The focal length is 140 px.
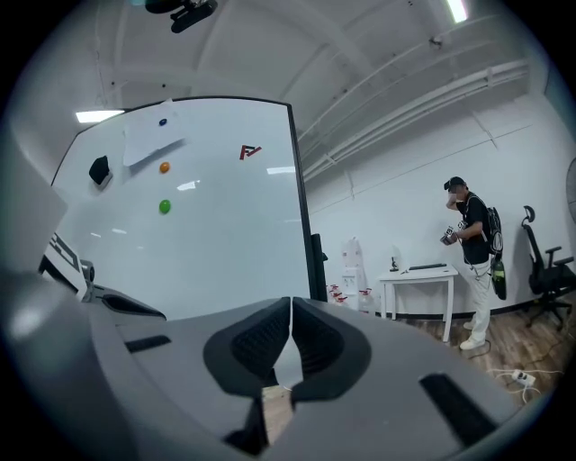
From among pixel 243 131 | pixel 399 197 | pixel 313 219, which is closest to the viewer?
pixel 243 131

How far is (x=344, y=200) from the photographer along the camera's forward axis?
2621 millimetres

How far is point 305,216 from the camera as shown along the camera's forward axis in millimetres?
354

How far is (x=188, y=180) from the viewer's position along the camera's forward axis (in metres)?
0.283

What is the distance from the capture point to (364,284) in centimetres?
204.3

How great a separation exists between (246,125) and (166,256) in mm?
446

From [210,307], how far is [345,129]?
3.318m

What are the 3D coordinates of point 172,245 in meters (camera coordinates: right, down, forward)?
(-0.258, 0.033, 0.242)

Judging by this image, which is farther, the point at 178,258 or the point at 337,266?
the point at 337,266

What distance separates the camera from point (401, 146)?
167.1 centimetres

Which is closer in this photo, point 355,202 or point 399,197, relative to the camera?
point 399,197

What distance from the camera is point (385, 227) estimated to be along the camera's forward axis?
1.953 m

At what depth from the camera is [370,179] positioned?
2182 millimetres

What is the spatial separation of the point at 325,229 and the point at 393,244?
143.4 centimetres

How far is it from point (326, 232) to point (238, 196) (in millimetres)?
2775

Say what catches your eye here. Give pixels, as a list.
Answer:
- person (472, 262)

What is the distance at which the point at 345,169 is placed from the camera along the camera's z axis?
2.626 metres

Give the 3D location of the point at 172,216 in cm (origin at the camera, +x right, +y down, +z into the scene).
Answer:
(-27.0, -3.2, 25.4)
